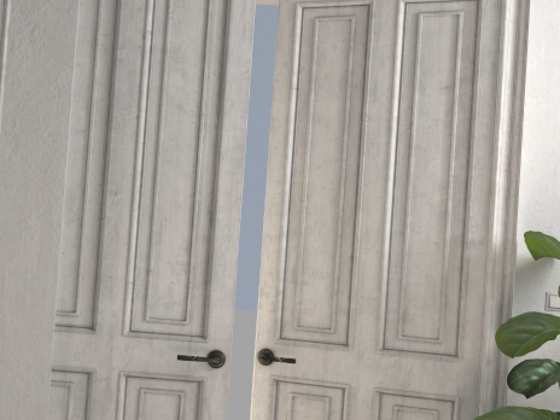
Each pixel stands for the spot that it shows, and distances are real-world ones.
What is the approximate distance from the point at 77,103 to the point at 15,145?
34cm

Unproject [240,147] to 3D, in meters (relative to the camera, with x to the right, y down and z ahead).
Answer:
(-0.18, -0.27, 4.75)

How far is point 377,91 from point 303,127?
386mm

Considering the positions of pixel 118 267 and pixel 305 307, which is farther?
pixel 305 307

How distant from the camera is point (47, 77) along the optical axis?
470cm

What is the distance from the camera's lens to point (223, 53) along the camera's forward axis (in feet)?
15.7

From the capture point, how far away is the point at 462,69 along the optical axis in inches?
193

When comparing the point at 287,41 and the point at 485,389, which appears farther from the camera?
the point at 287,41

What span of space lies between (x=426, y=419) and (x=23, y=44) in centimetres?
244

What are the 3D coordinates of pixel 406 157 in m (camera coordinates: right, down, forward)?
(0.56, -0.24, 4.95)

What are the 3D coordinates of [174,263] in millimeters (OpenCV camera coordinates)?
(-468, 238, 4725)

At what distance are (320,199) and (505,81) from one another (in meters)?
0.97

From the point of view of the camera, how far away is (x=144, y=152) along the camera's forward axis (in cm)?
474

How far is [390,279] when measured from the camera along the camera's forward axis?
4.93 m

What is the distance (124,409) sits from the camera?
4666mm

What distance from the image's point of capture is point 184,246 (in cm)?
473

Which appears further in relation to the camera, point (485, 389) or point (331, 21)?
point (331, 21)

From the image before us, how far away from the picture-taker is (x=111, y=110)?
186 inches

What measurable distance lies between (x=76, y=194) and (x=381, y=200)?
1383mm

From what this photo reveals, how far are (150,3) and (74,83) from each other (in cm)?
50

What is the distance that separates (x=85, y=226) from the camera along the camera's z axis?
4.70 metres
